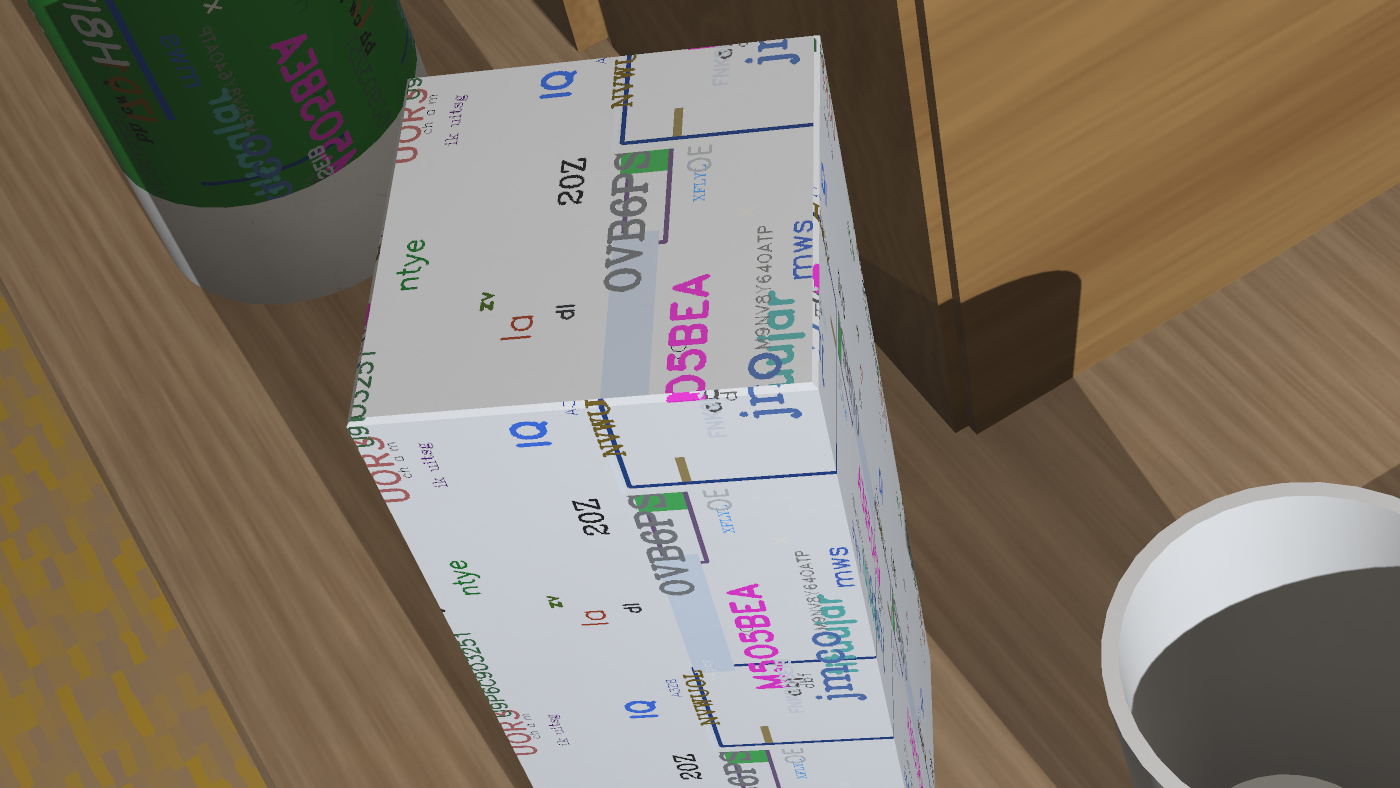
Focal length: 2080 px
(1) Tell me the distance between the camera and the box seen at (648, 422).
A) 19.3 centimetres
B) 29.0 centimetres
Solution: B) 29.0 centimetres
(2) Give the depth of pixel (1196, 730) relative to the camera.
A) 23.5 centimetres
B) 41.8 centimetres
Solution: B) 41.8 centimetres
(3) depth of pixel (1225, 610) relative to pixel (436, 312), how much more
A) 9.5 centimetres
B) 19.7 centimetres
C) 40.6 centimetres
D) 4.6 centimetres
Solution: A) 9.5 centimetres
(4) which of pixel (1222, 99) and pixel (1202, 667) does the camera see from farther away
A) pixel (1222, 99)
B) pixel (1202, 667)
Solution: A) pixel (1222, 99)
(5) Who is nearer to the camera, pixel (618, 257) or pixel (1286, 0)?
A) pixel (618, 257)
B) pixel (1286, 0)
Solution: A) pixel (618, 257)
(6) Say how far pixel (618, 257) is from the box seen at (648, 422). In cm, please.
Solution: 2.7 centimetres
